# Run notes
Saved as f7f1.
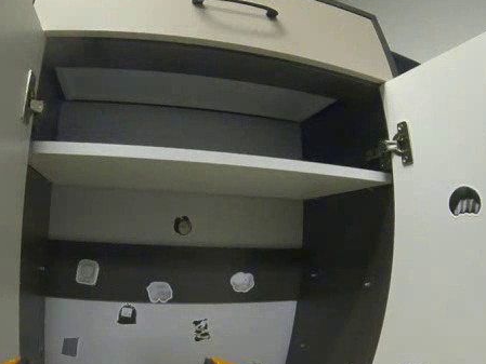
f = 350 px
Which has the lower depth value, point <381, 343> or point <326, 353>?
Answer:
Point <381, 343>.
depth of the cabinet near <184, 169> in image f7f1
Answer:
41.2 centimeters.
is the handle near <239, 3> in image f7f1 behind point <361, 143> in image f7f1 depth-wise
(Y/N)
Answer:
N.
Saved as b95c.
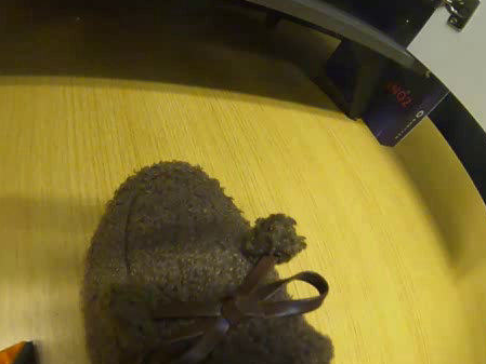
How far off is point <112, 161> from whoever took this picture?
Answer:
20.3 centimeters.
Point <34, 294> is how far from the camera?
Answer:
13.2 centimeters.
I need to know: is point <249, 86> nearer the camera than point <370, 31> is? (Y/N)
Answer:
N.
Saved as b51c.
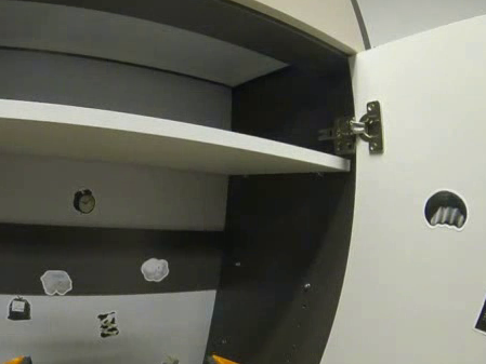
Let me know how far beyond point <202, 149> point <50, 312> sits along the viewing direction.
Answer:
8.2 centimeters.
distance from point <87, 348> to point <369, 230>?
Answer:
45.1 centimeters.
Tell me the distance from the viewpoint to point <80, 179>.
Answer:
44.6 centimeters.
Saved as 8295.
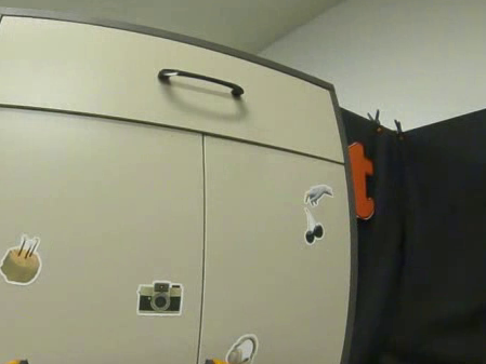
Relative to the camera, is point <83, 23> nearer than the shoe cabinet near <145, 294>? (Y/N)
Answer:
N.
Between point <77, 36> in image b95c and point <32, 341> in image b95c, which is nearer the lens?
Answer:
Point <32, 341> in image b95c.
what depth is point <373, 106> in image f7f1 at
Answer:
48.1 centimeters.
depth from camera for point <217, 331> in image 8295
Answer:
33.2 centimeters.
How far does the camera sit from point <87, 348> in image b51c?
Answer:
44.1 centimeters.
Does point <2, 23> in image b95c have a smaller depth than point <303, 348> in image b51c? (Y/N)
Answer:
Y.
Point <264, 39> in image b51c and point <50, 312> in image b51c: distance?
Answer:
51.0 centimeters.
